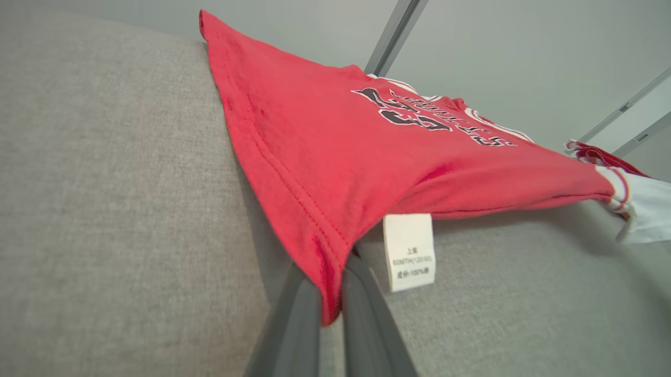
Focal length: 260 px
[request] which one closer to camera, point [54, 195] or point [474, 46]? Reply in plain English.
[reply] Point [54, 195] is closer.
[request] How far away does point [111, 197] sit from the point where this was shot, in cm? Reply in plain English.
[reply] It's roughly 10.9 cm from the lens.
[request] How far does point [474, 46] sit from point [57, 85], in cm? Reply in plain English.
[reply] approx 78.9 cm
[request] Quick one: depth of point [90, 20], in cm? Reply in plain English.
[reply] Roughly 19.6 cm.
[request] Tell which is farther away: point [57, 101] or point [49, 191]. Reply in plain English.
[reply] Probably point [57, 101].
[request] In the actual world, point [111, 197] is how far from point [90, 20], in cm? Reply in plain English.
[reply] Somewhere around 19.8 cm.
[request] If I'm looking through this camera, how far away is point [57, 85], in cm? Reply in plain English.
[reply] It's 13.8 cm away.
